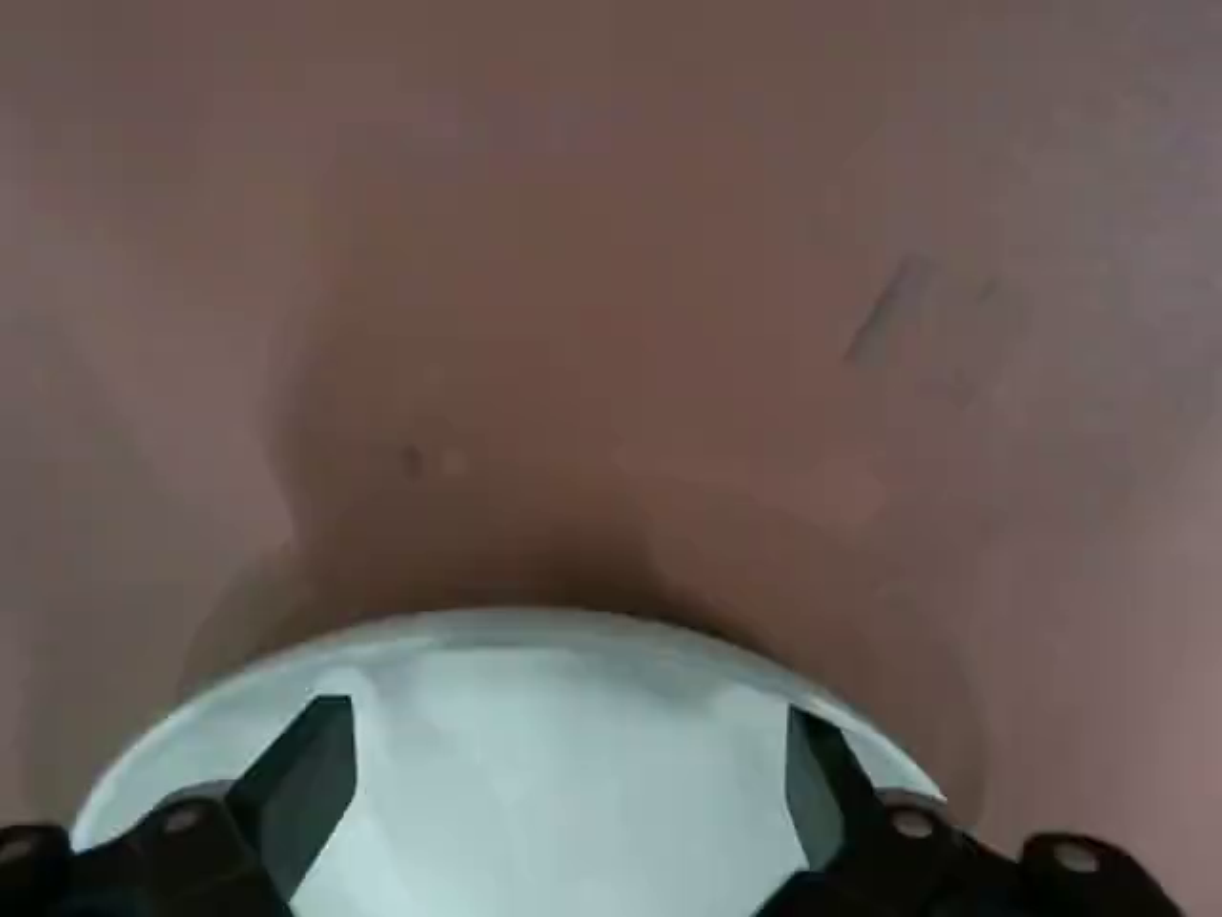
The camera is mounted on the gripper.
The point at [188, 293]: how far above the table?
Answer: Its height is 0 millimetres.
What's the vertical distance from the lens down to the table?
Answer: The camera is at 117 millimetres.
